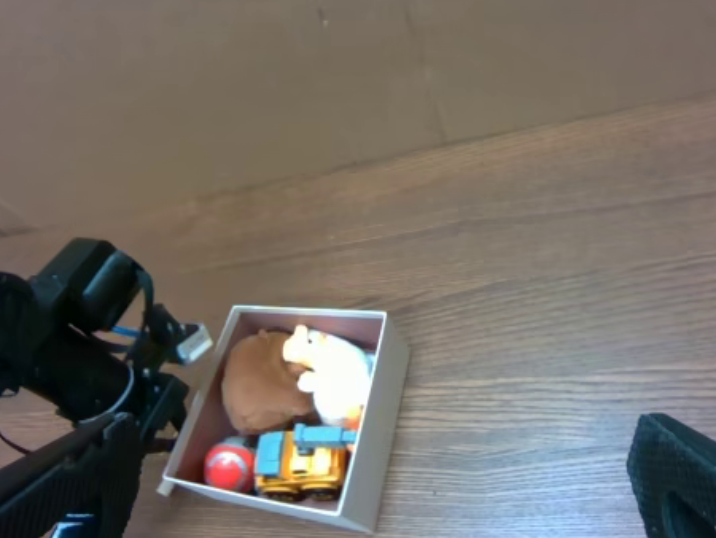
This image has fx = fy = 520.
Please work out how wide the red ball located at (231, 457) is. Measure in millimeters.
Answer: roughly 49 millimeters
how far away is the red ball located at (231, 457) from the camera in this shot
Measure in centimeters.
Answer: roughly 51.5 centimeters
